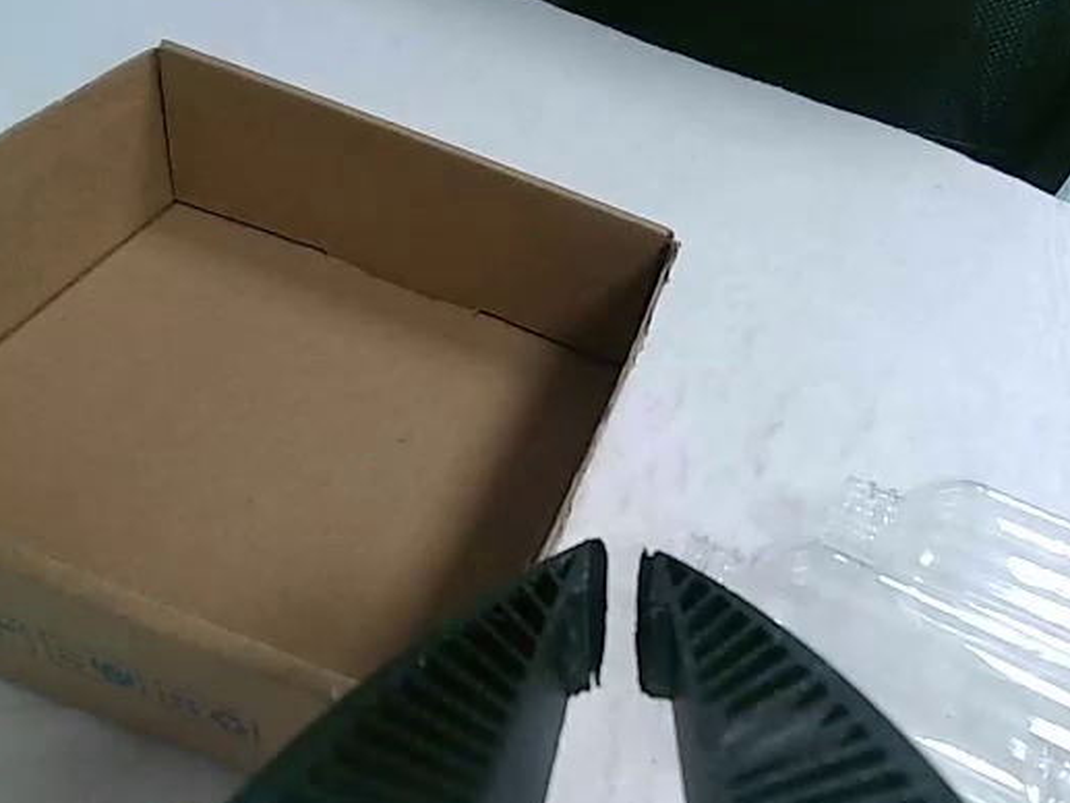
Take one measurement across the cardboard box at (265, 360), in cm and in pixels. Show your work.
Physical size ~ 17.1 cm
Opposite edges: (129, 723), (358, 114)
Apparent size = sqrt((358 - 129)**2 + (723 - 114)**2) = 651 px
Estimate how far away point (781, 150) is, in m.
0.43
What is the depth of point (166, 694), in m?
0.18
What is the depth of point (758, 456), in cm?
29.8
